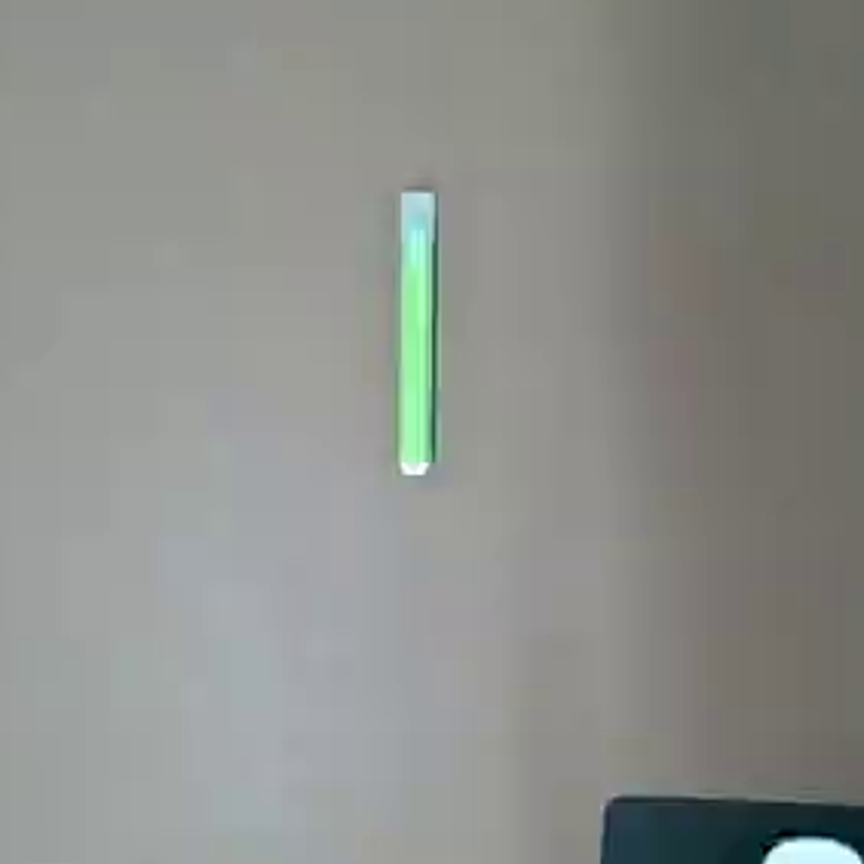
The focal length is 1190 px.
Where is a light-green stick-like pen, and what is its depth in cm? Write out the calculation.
Pixel: (418, 203)
Edges: (416, 191), (416, 473)
Size in the image = 473 − 191 = 282 px
Physical size ≈ 13.3 cm
Distance = focal length × physical size / size in the image = 1190 × 13.3 / 282 = 56.1 cm
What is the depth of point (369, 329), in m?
0.571
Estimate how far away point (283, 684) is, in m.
0.599
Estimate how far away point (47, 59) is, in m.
0.550
